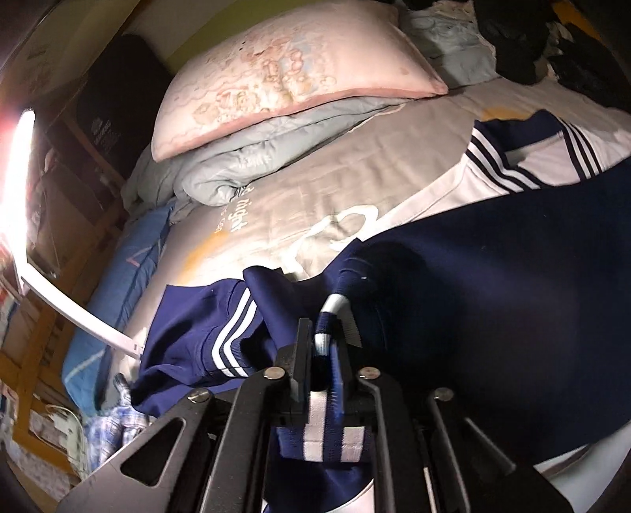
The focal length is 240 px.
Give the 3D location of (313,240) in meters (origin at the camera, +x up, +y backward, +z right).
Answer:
(0.027, -0.273, -0.001)

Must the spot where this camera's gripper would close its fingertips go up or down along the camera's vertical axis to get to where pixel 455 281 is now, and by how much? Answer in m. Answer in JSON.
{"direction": "up", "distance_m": 0.025}

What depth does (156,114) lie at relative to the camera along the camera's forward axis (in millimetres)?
636

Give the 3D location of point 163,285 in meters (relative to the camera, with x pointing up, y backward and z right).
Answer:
(-0.046, -0.448, -0.326)

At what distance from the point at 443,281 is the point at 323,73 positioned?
0.414 meters

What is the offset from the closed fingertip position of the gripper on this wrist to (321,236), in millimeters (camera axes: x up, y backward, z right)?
(66, -142, 8)

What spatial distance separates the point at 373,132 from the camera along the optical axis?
0.363 metres

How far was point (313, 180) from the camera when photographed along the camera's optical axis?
1.212 feet

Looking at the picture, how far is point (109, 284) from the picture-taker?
0.512 m

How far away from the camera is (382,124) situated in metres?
0.362

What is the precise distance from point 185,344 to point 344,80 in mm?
461

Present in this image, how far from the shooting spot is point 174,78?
1.308ft

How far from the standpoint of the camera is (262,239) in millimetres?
331

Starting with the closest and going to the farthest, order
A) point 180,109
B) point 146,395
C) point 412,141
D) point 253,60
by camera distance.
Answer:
point 146,395 → point 412,141 → point 253,60 → point 180,109

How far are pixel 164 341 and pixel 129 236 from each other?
60.0 cm

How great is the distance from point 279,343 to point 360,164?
11.03 inches

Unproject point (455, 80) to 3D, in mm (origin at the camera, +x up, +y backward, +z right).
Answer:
(369, -319, 284)

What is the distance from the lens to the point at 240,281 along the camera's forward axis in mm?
237

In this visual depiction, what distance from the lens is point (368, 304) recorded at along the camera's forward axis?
0.366ft

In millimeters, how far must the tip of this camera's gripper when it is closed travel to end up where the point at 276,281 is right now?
54

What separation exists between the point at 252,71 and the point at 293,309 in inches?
18.01

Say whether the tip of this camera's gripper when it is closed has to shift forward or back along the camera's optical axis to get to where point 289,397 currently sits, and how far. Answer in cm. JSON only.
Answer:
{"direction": "back", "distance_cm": 6.1}

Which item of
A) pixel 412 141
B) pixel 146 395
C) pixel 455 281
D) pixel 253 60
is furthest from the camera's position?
pixel 253 60

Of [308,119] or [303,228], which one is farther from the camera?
[308,119]

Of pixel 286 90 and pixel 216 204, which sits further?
pixel 216 204

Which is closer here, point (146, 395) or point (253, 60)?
point (146, 395)

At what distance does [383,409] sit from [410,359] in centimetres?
6.5
